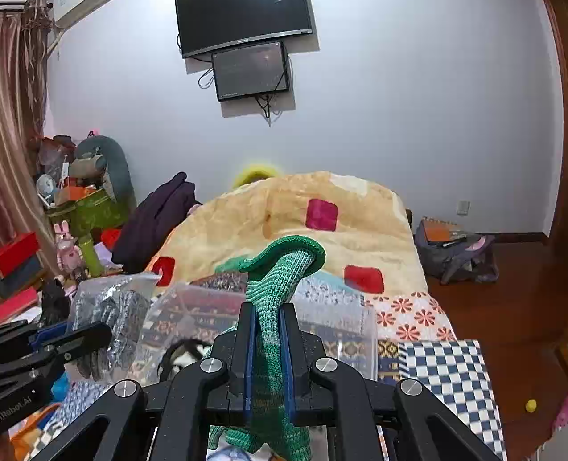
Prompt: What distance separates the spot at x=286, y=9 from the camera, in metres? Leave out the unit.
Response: 1.091

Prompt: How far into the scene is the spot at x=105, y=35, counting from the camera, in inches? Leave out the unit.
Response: 49.0

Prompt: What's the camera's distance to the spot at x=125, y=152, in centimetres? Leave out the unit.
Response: 162.1

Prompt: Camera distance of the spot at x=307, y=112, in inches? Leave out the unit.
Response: 55.5

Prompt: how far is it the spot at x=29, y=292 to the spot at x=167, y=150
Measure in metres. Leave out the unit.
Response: 1.188

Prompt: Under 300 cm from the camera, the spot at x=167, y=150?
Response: Yes

